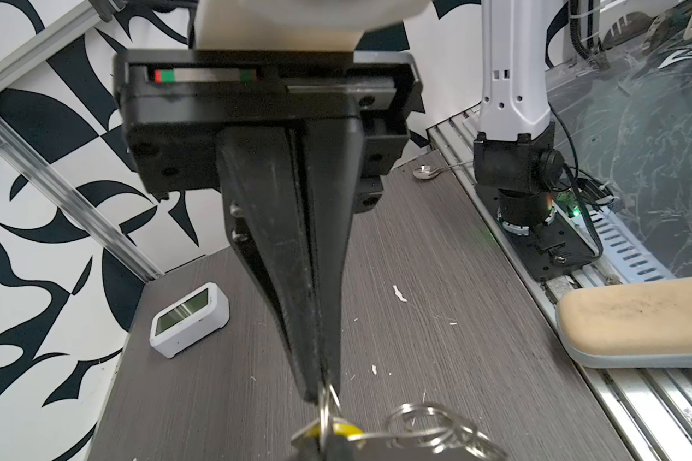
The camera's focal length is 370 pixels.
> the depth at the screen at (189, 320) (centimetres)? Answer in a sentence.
From the viewpoint of this photo, the screen at (189, 320) is 63.1cm away.
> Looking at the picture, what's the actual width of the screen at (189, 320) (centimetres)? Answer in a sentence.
The screen at (189, 320) is approximately 8.2cm in width.
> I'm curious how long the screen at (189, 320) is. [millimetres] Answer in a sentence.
The object referred to as the screen at (189, 320) is roughly 149mm long.
